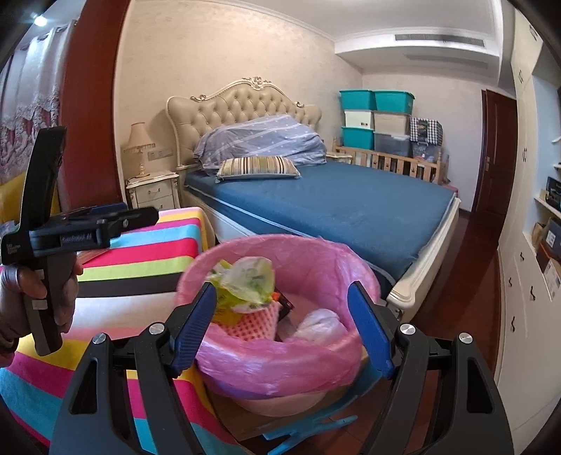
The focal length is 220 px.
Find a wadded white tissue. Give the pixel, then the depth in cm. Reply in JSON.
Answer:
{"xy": [320, 325], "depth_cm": 27.8}

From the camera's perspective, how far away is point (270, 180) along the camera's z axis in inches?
53.98

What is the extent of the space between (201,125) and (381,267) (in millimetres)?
1998

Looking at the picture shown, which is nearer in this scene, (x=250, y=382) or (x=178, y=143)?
(x=250, y=382)

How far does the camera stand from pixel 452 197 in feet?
4.320

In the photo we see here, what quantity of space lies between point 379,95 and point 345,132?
2.842 feet

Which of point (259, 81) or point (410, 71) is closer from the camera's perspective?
point (259, 81)

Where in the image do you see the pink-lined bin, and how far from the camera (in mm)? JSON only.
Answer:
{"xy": [280, 357], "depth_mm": 142}

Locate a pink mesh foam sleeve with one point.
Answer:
(251,324)

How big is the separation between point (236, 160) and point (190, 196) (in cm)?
67.4

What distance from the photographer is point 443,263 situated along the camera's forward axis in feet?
4.973

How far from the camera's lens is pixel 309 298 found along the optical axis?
1.180 feet

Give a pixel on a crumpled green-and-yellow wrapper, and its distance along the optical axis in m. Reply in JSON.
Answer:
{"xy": [245, 279], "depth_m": 0.266}

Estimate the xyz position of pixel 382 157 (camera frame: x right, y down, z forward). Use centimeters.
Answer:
(145.0, -108.8, 278.3)

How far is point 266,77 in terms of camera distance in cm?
215.6

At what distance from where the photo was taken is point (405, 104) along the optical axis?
2210 millimetres

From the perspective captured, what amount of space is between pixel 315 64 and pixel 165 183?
8.986ft

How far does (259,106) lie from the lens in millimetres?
2145

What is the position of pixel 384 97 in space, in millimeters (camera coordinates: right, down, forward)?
(1448, -1922, 2401)

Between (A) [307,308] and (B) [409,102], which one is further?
(B) [409,102]

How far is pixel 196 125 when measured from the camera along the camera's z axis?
1.789 metres
